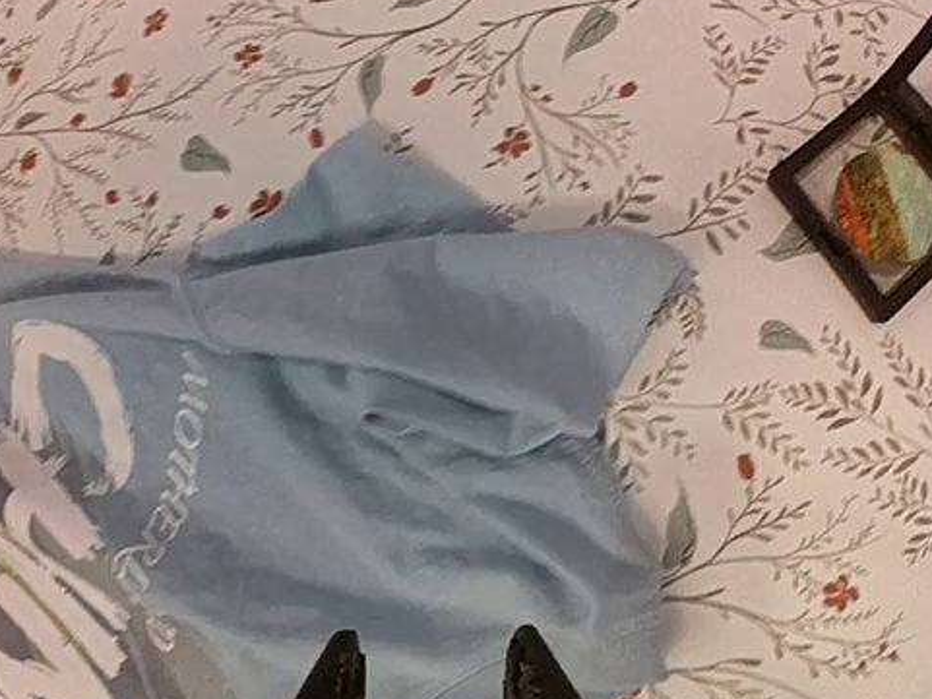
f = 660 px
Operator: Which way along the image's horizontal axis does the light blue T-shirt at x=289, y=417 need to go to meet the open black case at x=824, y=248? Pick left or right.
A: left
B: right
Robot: B
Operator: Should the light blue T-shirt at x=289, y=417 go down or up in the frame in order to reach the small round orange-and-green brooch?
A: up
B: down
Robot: A
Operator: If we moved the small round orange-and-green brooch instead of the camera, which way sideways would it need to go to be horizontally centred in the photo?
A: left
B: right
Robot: A
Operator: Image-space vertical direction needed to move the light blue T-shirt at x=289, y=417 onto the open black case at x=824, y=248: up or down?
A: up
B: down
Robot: A
